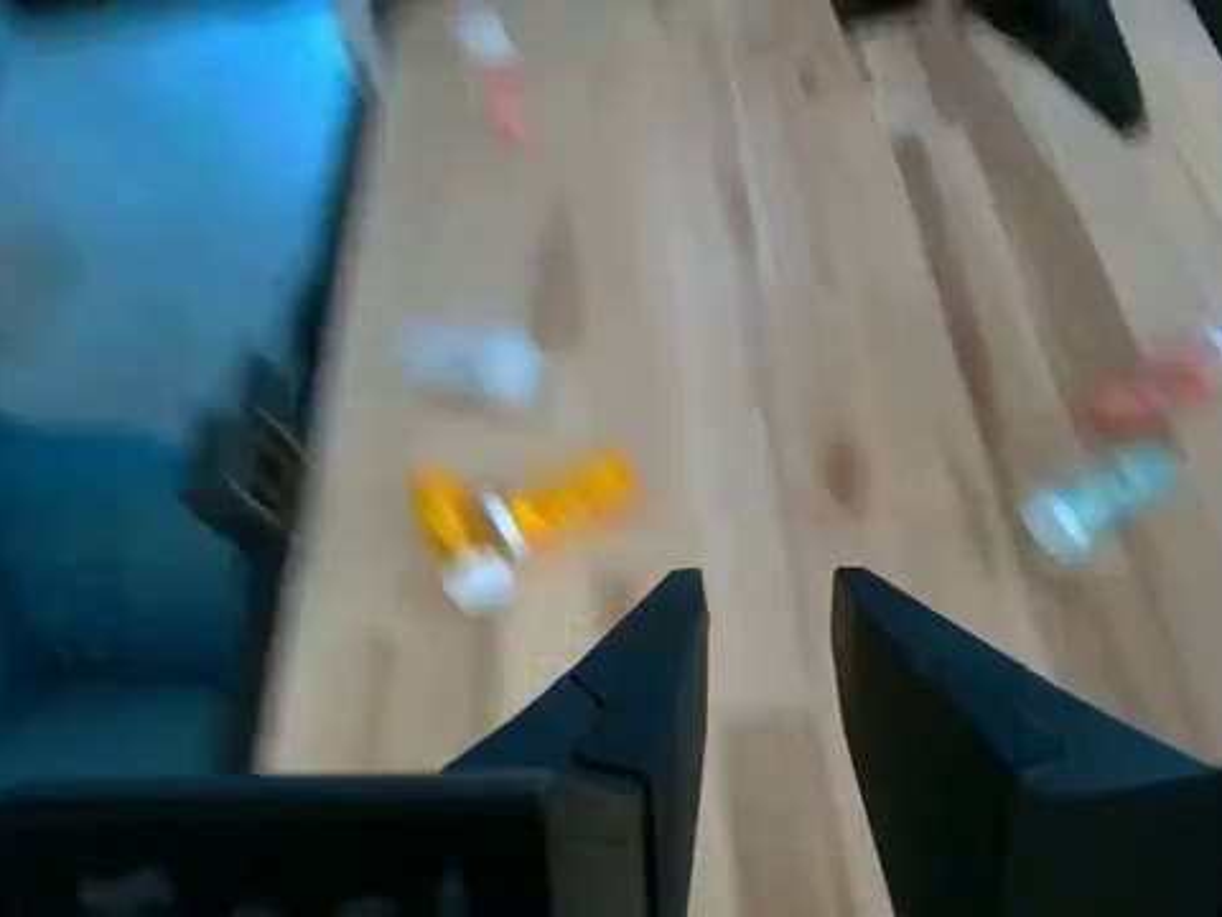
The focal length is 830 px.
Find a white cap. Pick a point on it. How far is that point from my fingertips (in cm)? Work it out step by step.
Where the fingertips would meet: pixel (784, 603), depth ≈ 10.9 cm
White cap: pixel (479, 571), depth ≈ 35.1 cm
Forward = object depth - fingertip depth = 35.1 - 10.9 = 24.2 cm
Right of the fingertips ≈ -10.6 cm
Down from the fingertips ≈ 2.8 cm
Total distance = √(forward² + right² + down²) = √(24.2² + (-10.6)² + 2.8²) = 26.6 cm
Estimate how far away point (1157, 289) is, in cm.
41.2
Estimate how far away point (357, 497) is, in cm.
38.5
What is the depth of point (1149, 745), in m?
0.061
